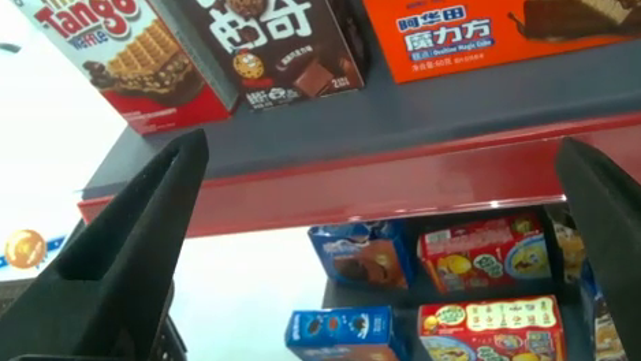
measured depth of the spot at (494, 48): 10 inches
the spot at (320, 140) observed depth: 11 inches
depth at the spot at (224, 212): 12 inches
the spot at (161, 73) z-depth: 12 inches
